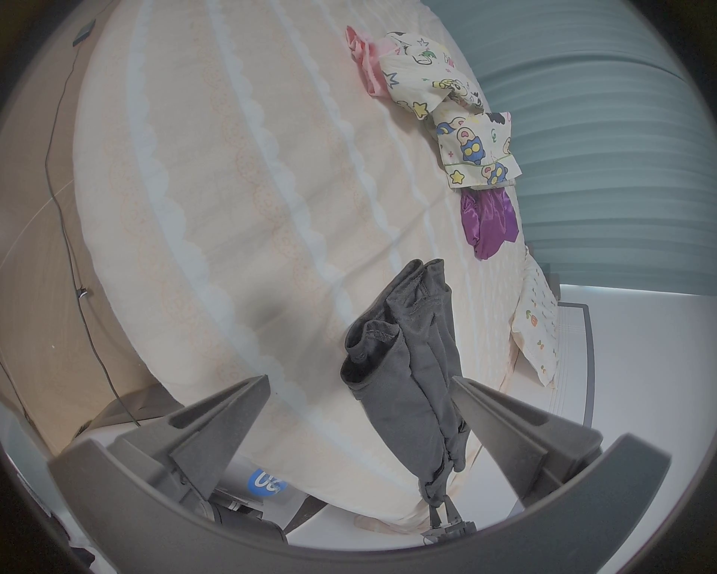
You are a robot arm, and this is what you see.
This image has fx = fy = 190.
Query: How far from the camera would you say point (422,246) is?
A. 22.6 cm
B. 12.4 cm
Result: A.
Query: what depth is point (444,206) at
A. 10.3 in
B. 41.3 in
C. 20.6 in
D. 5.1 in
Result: A.
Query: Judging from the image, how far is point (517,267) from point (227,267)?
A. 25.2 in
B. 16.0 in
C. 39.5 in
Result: C.
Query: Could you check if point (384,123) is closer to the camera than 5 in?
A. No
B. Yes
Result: A.
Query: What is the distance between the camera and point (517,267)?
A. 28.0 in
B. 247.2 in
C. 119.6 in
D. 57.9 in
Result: A.
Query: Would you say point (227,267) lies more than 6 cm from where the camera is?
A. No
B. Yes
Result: B.
